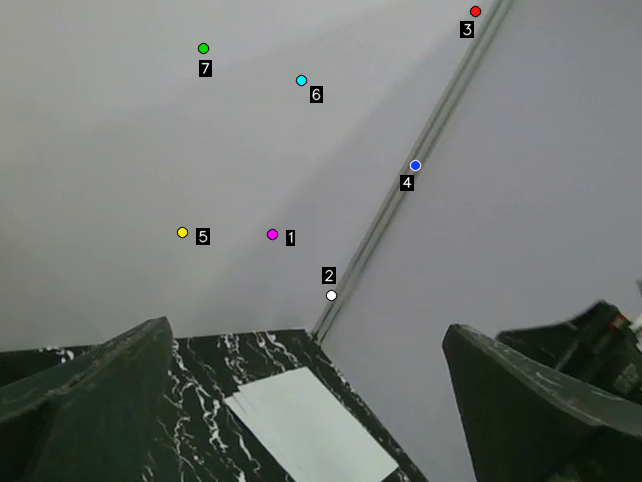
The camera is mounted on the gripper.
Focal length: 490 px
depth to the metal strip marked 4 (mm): 1096
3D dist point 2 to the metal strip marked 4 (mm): 383
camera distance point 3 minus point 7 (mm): 263
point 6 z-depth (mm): 827
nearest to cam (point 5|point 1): point 5
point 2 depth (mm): 1237
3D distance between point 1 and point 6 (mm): 309
